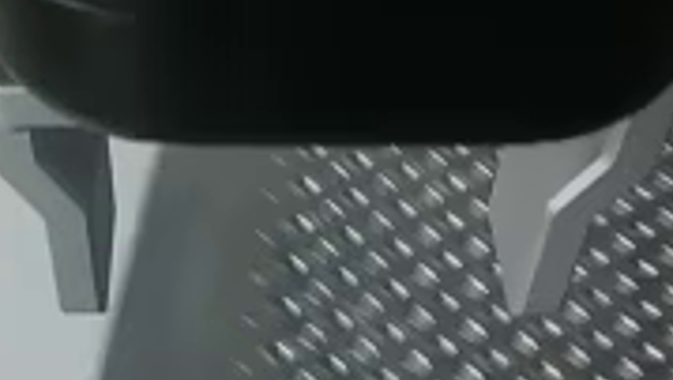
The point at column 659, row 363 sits 17.8 inches from the camera.
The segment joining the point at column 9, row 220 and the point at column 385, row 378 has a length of 6.2 inches.
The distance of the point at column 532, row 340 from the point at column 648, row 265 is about 2.7 inches.
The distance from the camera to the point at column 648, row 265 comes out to 19.0 inches.
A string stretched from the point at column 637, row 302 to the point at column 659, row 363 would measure 1.1 inches.
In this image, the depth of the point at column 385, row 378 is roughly 16.6 inches.
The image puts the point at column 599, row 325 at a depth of 18.0 inches.
